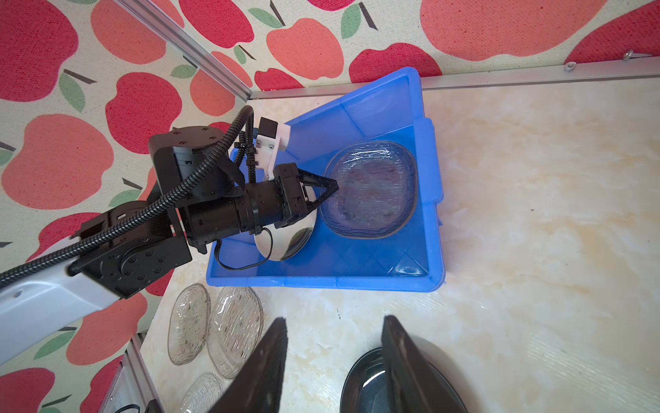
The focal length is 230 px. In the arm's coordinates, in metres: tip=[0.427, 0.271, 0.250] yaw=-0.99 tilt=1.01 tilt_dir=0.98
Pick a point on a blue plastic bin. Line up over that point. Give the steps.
Blue plastic bin: pixel (397, 263)
Spot straight below the gripper: (435, 316)
Error right in the picture ≈ -0.035 m
Error up in the picture ≈ 0.061 m
Picture right, in the arm's axes = (cos(yaw), sin(yaw)) = (cos(-0.99), sin(-0.99)) = (0.549, -0.836)
Picture up, in the arm's axes = (-sin(yaw), cos(yaw)) = (0.836, 0.549)
Move = error right × picture right + error up × picture up = -0.035 × (0.549, -0.836) + 0.061 × (0.836, 0.549) = (0.032, 0.063) m
New position = tip + move = (0.427, 0.271) + (0.032, 0.063) = (0.459, 0.334) m
Distance to move = √(0.032² + 0.063²) = 0.071 m
Lined up to begin with (within 0.02 m)? 0.071 ≥ 0.02, so no
